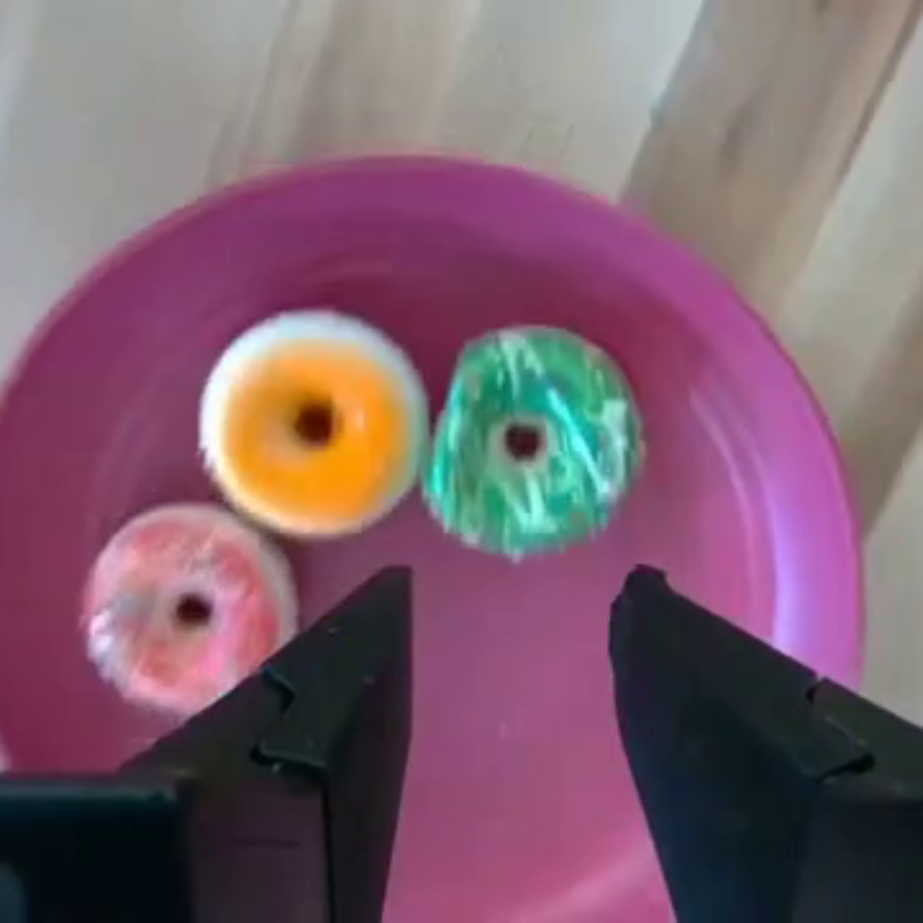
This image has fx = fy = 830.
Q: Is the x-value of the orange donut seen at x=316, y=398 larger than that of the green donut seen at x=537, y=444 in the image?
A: No.
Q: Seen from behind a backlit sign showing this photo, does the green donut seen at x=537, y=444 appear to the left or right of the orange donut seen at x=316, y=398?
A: Left.
